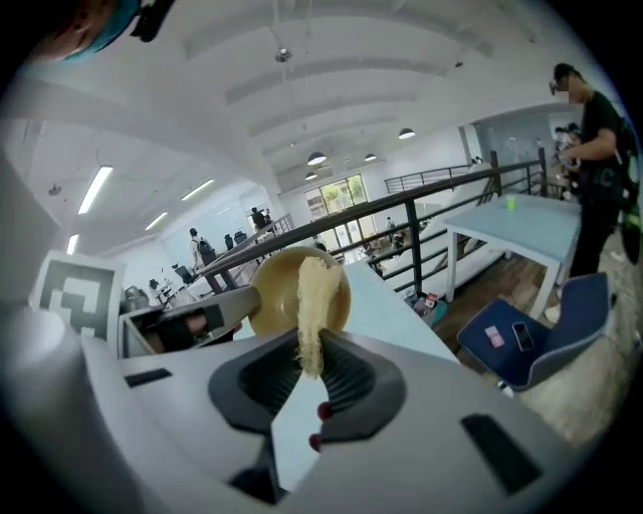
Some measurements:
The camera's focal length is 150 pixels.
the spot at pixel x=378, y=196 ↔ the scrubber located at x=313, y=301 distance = 25.2 feet
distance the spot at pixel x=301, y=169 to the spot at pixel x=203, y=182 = 13.3 feet
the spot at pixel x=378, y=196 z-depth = 21.5 feet
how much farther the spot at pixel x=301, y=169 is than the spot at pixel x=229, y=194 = 5.6 feet
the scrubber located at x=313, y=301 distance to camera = 0.3 feet
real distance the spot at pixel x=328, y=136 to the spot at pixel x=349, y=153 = 4.7 feet
